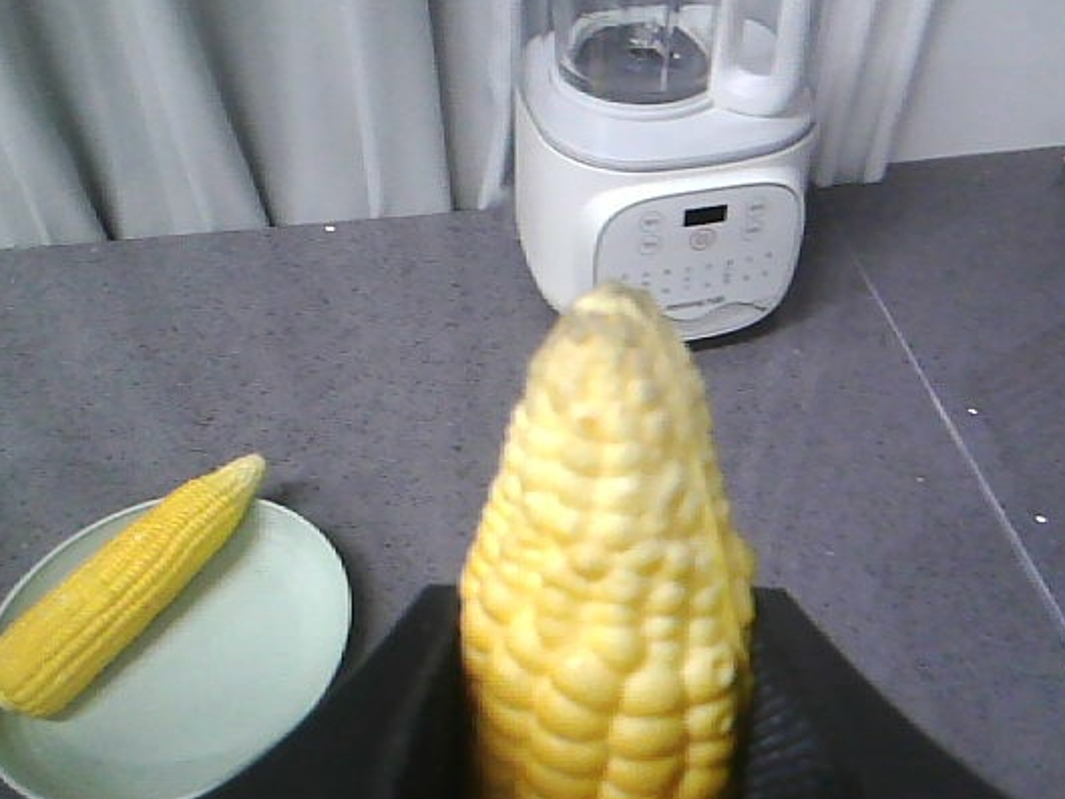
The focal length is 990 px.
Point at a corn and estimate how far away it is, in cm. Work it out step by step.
Location: (67, 639)
Edge pixels: (97, 550), (158, 611)
Span in pixels = √((158 − 97)² + (611 − 550)²) = 86 px
Actual span ≈ 4.7 cm
Distance = focal length × actual span ÷ span in pixels = 990 × 4.7 ÷ 86 = 54.1 cm
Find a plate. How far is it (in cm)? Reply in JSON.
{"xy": [240, 655], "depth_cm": 56.2}
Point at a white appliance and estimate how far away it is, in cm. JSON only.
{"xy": [664, 107], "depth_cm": 65.3}
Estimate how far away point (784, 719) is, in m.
0.094
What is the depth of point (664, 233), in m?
0.653
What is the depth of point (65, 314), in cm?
76.0
